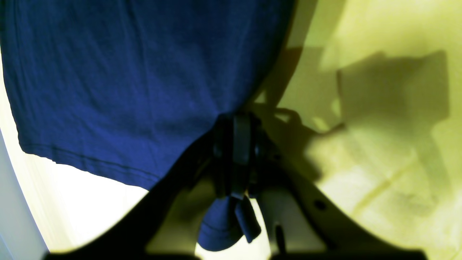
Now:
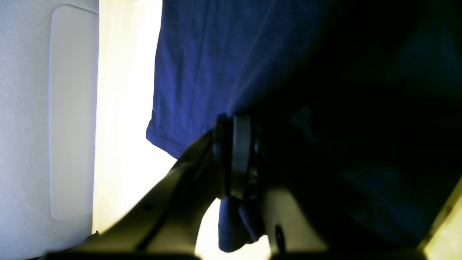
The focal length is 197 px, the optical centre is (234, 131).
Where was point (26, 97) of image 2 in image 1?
out of view
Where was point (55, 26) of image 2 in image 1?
out of view
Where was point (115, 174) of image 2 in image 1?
[49, 215]
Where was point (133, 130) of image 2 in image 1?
[40, 159]
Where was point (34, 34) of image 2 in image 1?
out of view
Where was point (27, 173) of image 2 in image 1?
out of view
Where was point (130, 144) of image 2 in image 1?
[46, 176]
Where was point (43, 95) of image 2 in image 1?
out of view
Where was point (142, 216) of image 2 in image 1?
on the gripper
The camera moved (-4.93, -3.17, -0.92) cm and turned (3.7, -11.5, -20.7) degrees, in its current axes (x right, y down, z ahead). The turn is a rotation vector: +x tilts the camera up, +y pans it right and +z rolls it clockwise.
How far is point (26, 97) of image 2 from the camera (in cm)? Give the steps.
Match in image 1: out of view, so can't triangulate
Depth ≈ 42.0 cm
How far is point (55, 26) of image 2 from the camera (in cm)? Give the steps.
Match in image 1: out of view, so can't triangulate
Depth ≈ 41.7 cm
